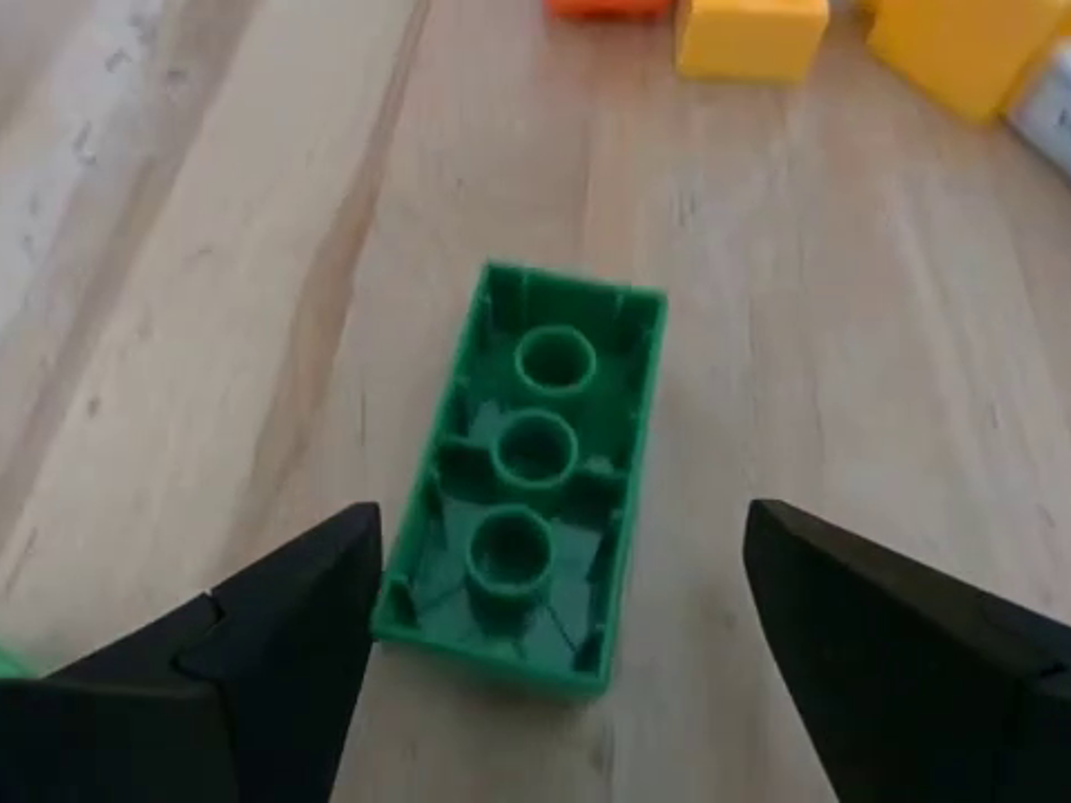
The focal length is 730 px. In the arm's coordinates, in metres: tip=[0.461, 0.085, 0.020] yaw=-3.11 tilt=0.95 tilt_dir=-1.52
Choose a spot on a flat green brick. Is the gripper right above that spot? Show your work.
Flat green brick: at (529, 480)
Going straight down, the gripper lands at: (561, 527)
Gap right in the image ~ -0.005 m
Gap up in the image ~ 0.007 m
Image right, in the arm's axes = (cos(yaw), sin(yaw)) = (cos(-3.11), sin(-3.11)) = (-1.000, -0.032)
Image up, in the arm's axes = (-sin(yaw), cos(yaw)) = (0.032, -1.000)
Move = gap right * image right + gap up * image up = -0.005 * (-1.000, -0.032) + 0.007 * (0.032, -1.000) = (0.005, -0.007) m
Target = tip + move = (0.461, 0.085) + (0.005, -0.007) = (0.466, 0.078) m
Distance to move = sqrt(0.005**2 + (-0.007)**2) = 0.009 m
Lined up (within 0.02 m)? 0.009 < 0.02, so yes
